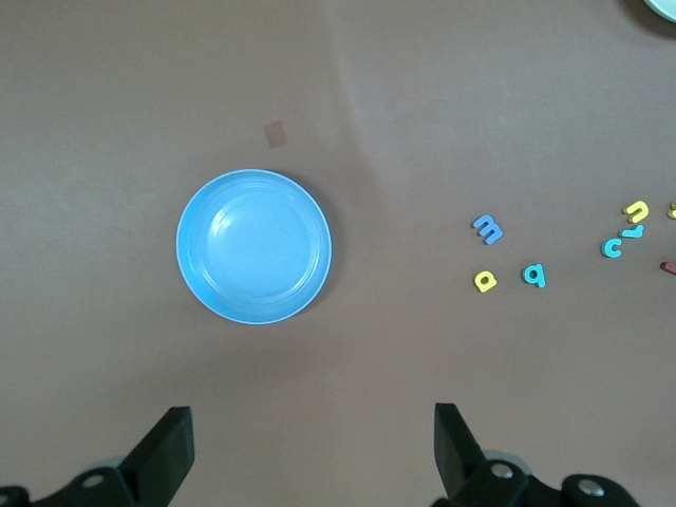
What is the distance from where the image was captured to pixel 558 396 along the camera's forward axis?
56.6 cm

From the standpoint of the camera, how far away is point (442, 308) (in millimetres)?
550

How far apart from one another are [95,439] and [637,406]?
2.537 feet

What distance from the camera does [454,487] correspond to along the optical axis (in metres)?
0.123

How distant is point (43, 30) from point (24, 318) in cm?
37.8

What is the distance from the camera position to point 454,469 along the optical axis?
0.122 metres

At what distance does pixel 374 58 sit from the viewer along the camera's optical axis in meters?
0.503

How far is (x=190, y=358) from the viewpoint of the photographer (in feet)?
1.862

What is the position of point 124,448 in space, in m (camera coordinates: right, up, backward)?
(-0.317, -0.278, -0.591)

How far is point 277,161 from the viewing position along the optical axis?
1.720ft

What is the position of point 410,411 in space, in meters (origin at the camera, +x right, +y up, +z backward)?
(0.097, -0.215, -0.573)

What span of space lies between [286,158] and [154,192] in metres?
0.180

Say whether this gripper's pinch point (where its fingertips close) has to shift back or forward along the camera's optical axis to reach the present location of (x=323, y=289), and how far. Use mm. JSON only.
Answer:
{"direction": "forward", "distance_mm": 384}

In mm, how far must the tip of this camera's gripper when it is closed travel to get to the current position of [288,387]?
428

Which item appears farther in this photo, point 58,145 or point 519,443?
point 519,443

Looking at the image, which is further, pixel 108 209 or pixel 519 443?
pixel 519 443

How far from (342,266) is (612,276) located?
35.8cm

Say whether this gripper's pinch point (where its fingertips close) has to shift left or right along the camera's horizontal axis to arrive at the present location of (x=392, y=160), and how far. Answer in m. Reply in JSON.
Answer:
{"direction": "right", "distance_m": 0.075}

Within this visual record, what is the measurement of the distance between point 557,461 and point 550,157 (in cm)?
42.6

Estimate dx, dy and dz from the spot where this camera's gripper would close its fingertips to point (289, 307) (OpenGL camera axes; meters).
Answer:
(-0.057, -0.003, -0.373)

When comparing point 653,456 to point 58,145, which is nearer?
point 58,145

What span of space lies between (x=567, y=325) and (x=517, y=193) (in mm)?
194

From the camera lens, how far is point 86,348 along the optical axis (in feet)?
1.864

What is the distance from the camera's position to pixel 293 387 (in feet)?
1.874

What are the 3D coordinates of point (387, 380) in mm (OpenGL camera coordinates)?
(63, -170, -567)
